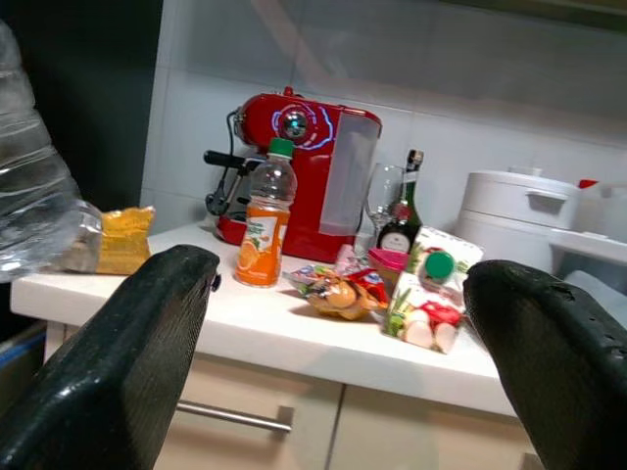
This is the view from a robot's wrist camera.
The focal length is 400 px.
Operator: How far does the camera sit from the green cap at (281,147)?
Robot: 498mm
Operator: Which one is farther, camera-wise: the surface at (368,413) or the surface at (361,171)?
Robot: the surface at (361,171)
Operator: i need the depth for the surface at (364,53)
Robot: 873mm
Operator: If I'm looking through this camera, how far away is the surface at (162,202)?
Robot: 922mm
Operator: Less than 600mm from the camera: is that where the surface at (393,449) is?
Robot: yes
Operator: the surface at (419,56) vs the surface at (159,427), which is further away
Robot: the surface at (419,56)
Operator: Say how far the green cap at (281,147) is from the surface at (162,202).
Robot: 529mm
